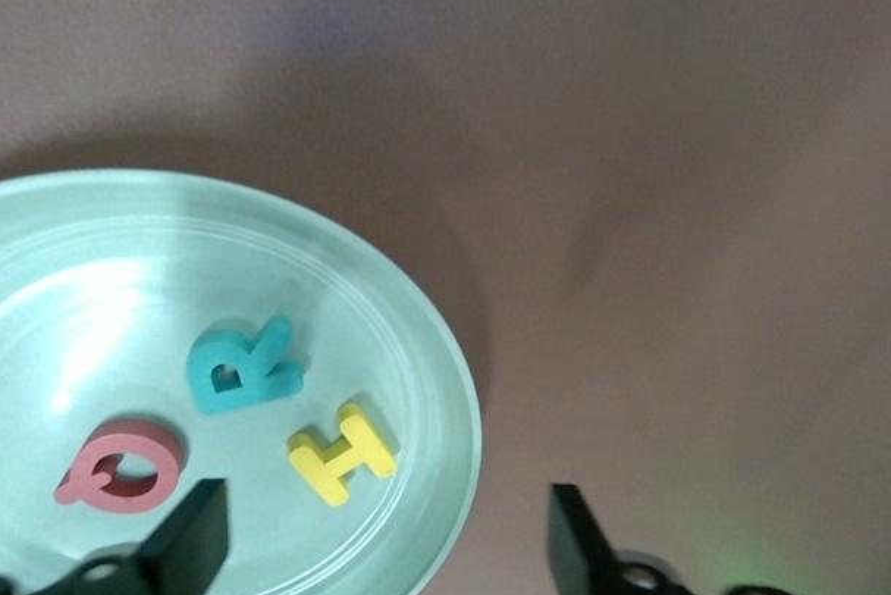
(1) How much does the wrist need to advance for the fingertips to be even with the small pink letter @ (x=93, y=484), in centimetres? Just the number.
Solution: 1.6
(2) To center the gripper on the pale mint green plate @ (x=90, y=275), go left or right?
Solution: left
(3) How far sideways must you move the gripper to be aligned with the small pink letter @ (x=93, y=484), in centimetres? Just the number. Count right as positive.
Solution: -9.6
